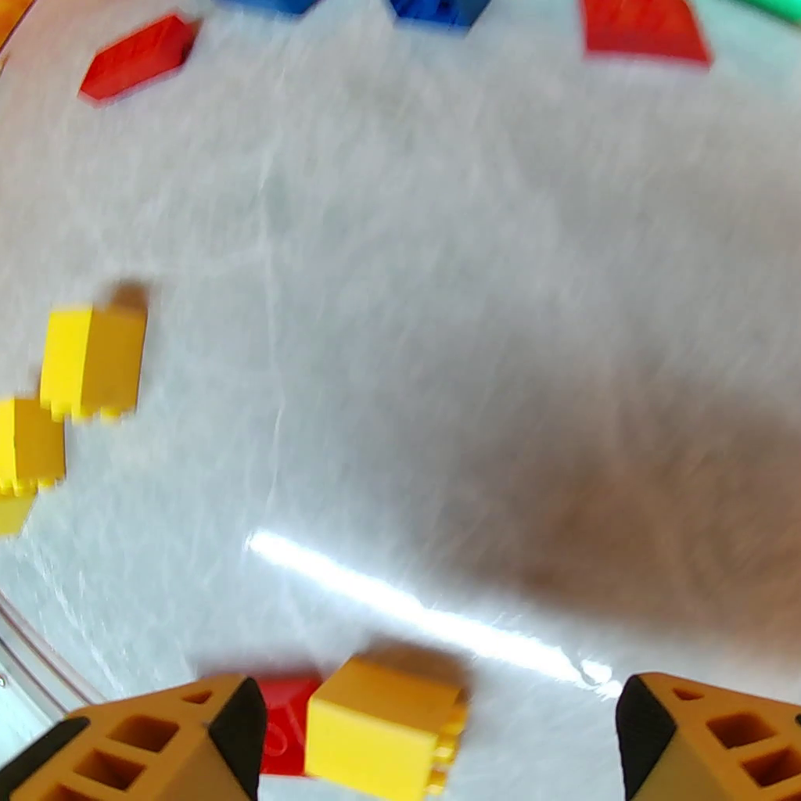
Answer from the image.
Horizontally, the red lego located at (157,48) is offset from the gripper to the left.
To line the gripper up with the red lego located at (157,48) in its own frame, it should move 0.128 metres to the left and 0.166 metres up.
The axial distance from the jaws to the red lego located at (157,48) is 0.170 metres.
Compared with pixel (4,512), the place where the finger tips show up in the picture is lower.
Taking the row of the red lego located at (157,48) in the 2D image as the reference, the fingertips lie below it.
